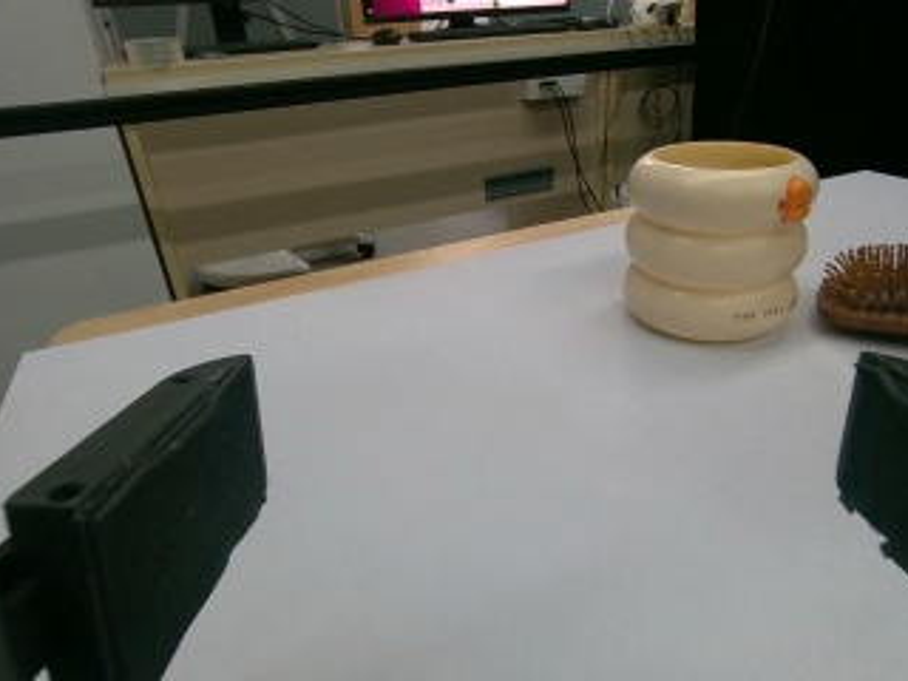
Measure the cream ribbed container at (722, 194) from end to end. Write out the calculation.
Actual size ≈ 9.9 cm
Edges: (625, 241), (807, 241)
Size in the image = 807 - 625 = 182 px
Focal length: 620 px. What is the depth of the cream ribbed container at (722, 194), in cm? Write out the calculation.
Depth = focal length * actual size / size in the image = 620 * 9.9 / 182 = 33.7 cm
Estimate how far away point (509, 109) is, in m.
1.572
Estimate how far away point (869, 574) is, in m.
0.210
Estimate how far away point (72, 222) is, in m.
1.242
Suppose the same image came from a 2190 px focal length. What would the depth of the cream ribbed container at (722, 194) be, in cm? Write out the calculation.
Depth = focal length * actual size / size in the image = 2190 * 9.9 / 182 = 119.1 cm
